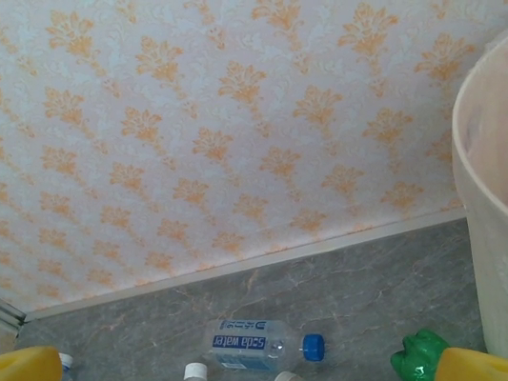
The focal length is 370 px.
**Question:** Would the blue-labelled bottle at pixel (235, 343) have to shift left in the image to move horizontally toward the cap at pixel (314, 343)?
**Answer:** no

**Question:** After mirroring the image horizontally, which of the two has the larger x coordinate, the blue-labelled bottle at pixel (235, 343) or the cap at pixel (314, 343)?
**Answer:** the blue-labelled bottle

